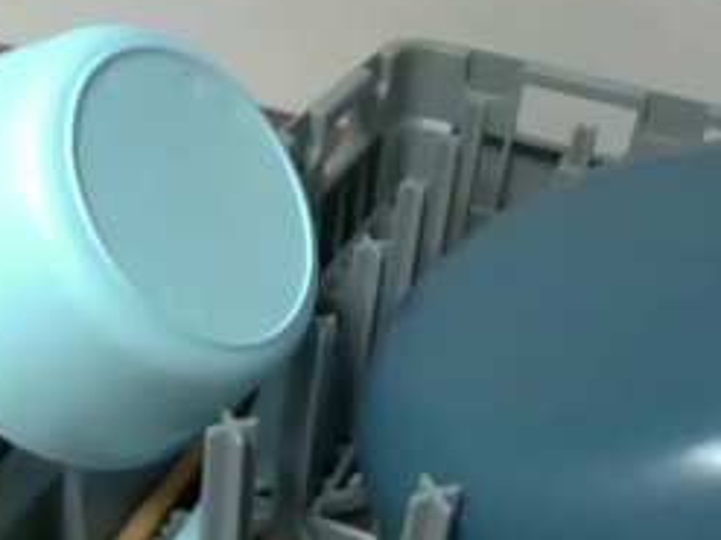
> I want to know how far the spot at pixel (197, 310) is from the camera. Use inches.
8.8 in
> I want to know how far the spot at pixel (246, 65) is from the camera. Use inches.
25.1 in
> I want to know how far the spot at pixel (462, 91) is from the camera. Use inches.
20.0 in
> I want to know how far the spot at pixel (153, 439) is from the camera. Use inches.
9.3 in
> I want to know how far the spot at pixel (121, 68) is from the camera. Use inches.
9.2 in
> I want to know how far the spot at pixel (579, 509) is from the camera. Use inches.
8.4 in
